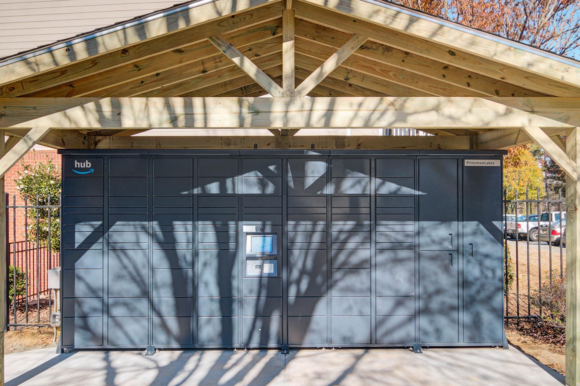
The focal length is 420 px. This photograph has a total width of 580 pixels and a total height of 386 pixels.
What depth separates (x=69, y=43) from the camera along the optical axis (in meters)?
3.67

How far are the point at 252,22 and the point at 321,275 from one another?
9.68ft

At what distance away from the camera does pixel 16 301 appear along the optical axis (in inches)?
269

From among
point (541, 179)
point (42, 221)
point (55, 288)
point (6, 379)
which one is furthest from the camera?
point (541, 179)

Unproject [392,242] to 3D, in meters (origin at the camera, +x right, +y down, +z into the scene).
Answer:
(1.26, 0.62, 5.14)

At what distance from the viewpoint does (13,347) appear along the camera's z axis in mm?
5594

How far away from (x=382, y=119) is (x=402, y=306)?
247 cm

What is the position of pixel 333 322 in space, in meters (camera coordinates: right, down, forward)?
(0.53, 1.59, 5.09)

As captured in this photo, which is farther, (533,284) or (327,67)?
(533,284)

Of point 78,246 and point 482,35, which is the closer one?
point 482,35

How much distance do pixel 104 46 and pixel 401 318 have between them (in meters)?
4.37

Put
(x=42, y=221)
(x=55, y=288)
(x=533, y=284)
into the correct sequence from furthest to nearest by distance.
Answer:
(x=533, y=284), (x=42, y=221), (x=55, y=288)

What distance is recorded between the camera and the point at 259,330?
5072mm

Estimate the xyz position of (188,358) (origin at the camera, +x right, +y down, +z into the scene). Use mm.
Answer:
(-1189, 1951, 4861)

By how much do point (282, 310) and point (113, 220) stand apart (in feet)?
7.62

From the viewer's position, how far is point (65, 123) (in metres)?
3.91

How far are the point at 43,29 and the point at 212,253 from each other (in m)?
8.00

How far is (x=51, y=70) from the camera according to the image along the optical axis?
3919mm

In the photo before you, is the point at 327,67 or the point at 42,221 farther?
the point at 42,221

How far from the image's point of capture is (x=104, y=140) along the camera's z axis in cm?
548

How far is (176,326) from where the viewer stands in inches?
198

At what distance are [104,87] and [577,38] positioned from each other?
9.27m

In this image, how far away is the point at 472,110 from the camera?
3.98 metres
